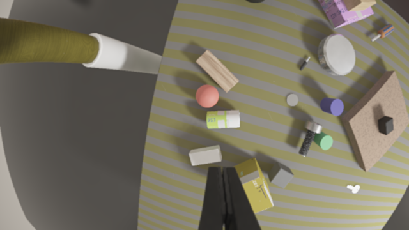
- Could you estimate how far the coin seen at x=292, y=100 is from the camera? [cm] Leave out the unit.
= 32.0
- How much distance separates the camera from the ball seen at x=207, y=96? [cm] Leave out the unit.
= 30.7
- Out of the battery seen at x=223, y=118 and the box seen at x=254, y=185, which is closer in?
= box
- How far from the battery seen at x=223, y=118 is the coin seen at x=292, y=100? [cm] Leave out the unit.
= 14.7
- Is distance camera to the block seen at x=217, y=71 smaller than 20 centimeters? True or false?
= false
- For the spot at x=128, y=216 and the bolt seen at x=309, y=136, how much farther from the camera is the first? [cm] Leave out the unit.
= 103.6
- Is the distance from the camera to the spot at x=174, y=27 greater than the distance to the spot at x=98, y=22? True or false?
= false
